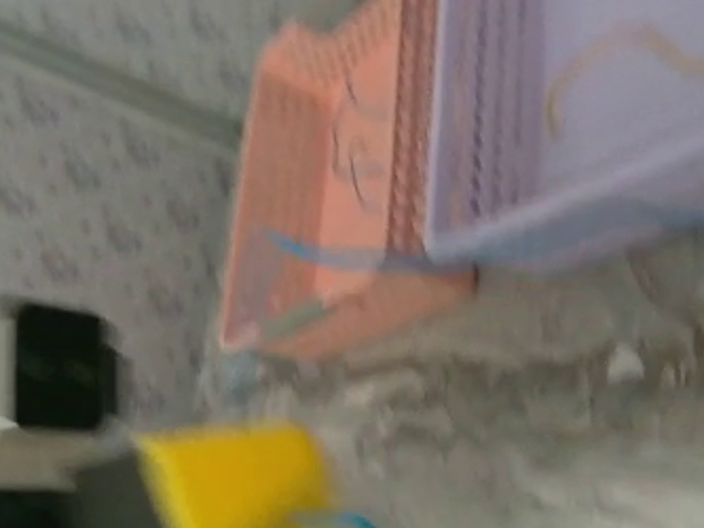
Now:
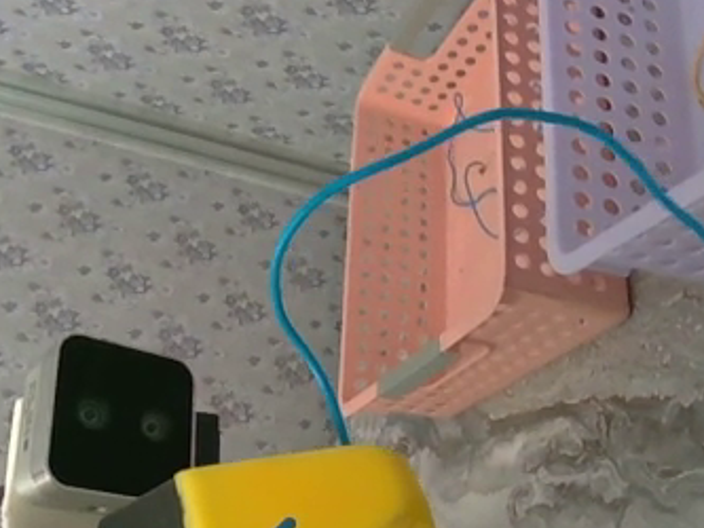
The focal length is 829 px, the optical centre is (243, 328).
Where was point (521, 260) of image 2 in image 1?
[397, 240]
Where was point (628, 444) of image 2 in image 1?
[461, 396]
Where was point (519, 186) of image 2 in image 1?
[401, 175]
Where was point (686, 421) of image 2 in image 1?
[506, 382]
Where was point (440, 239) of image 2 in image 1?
[318, 203]
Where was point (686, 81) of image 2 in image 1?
[541, 110]
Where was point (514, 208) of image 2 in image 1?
[397, 193]
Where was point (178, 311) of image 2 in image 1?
[61, 237]
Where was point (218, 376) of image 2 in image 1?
[95, 303]
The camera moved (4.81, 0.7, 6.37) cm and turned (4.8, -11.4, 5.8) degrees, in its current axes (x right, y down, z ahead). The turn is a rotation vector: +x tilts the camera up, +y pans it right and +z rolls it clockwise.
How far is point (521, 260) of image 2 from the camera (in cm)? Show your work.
Same point in image 1: (397, 240)
Lens distortion: small
With the camera's turn undone = (397, 240) rotated by (-4.8, 11.4, -5.8) degrees = (568, 282)
Disparity in x = 568 - 521 = 47 px
Pixels from centre = 568 - 243 = 325 px
Depth = (focal length * move right - pixels from centre * move ahead) / disparity = (829 * 4.81 - 325 * 6.37) / 47 = (3987.49 - 2070.25) / 47 = 1917.24 / 47 = 40.8 cm
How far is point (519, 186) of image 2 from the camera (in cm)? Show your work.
Same point in image 1: (401, 175)
Lens distortion: small
With the camera's turn undone = (401, 175) rotated by (-4.8, 11.4, -5.8) degrees = (564, 215)
Disparity in x = 564 - 519 = 45 px
Pixels from centre = 564 - 243 = 321 px
Depth = (focal length * move right - pixels from centre * move ahead) / disparity = (829 * 4.81 - 321 * 6.37) / 45 = (3987.49 - 2044.77) / 45 = 1942.72 / 45 = 43.2 cm
